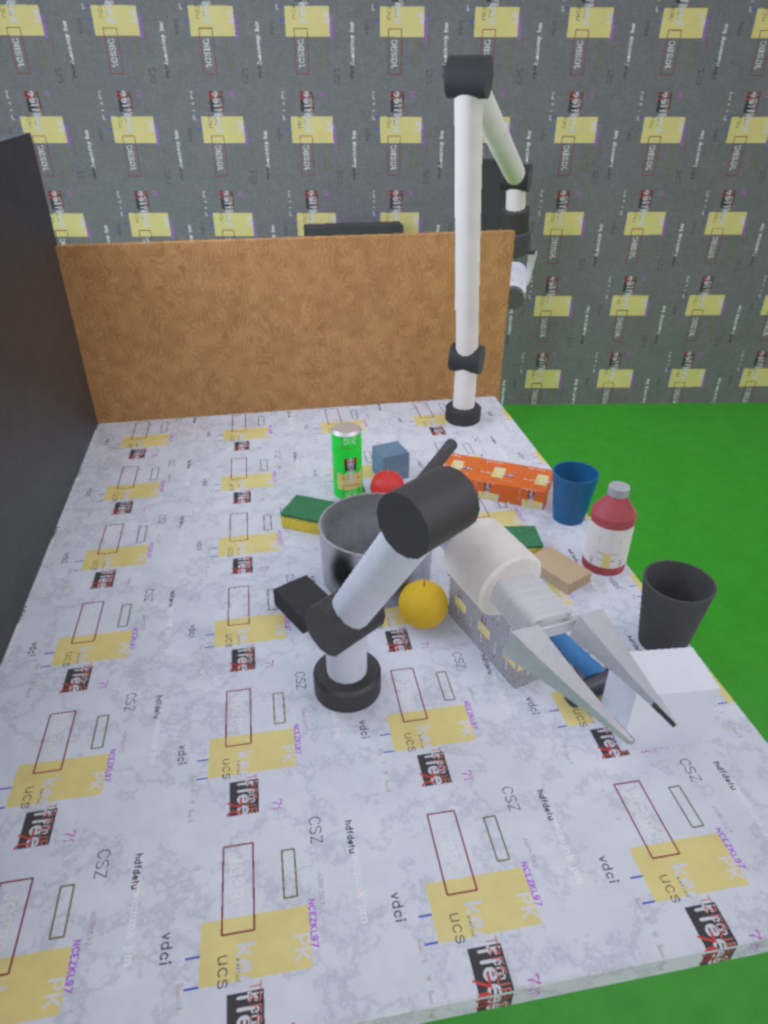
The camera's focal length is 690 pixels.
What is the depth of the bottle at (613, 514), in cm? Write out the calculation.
Physical size ≈ 15.0 cm
Opposite edges: (601, 575), (620, 481)
Size in the image = √((620 - 601)² + (575 - 481)²) = 96 px
Depth = focal length × physical size / size in the image = 690 × 15.0 / 96 = 107.8 cm
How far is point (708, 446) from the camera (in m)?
3.40
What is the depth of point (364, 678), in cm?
83.1
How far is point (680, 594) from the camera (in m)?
0.93
